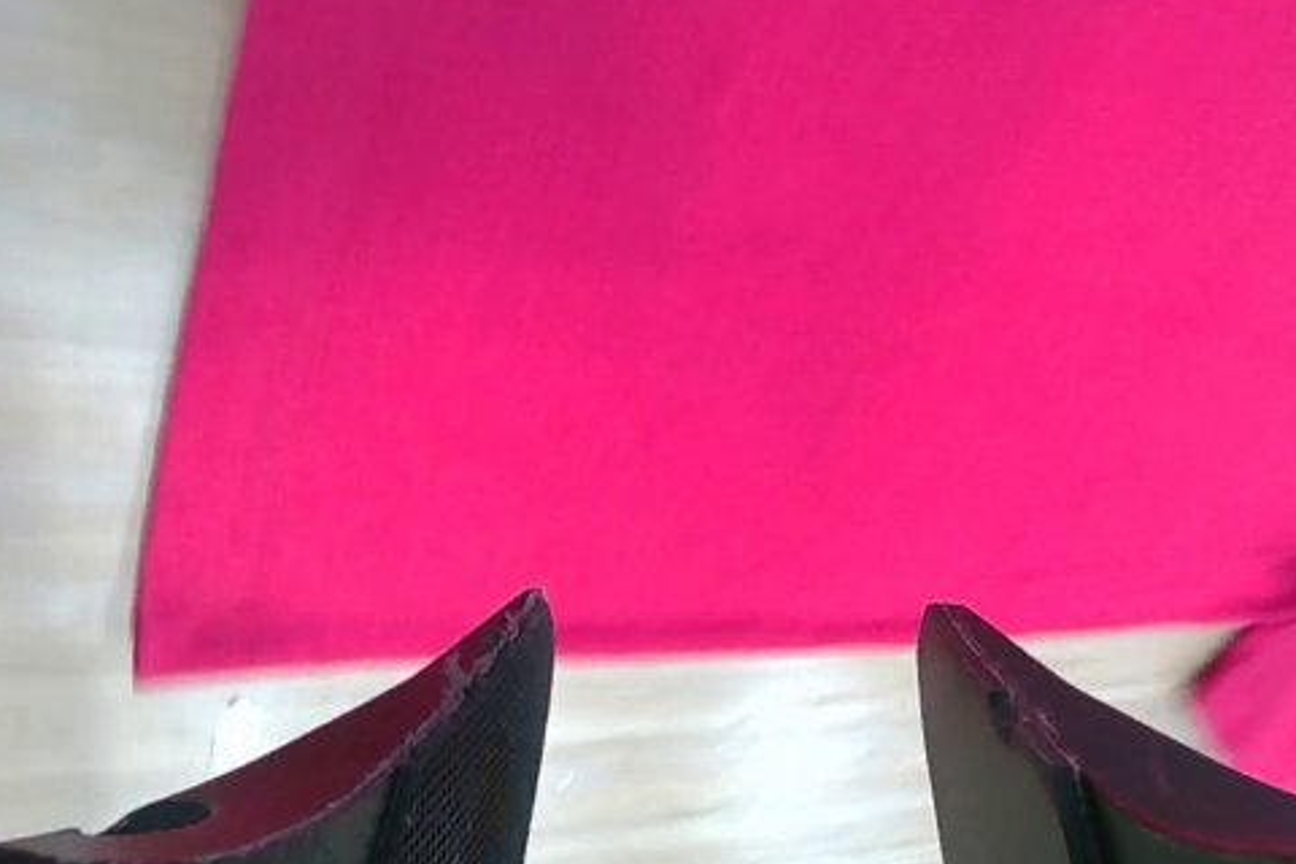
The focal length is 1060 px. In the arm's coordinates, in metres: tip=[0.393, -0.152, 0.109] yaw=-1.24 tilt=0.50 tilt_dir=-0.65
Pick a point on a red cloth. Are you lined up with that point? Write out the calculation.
Red cloth: at (749, 244)
Going straight down, the gripper lands at: (555, 338)
Gap right in the image ≈ 0.044 m
Gap up in the image ≈ 0.014 m
Image right, in the arm's axes = (cos(yaw), sin(yaw)) = (cos(-1.24), sin(-1.24)) = (0.325, -0.946)
Image up, in the arm's axes = (-sin(yaw), cos(yaw)) = (0.946, 0.325)
Move = gap right × image right + gap up × image up = 0.044 × (0.325, -0.946) + 0.014 × (0.946, 0.325) = (0.028, -0.037) m
Goal = tip + move = (0.393, -0.152) + (0.028, -0.037) = (0.421, -0.189) m
Distance to move = √(0.028² + (-0.037)²) = 0.046 m
Lined up (within 0.02 m)? 0.046 ≥ 0.02, so no
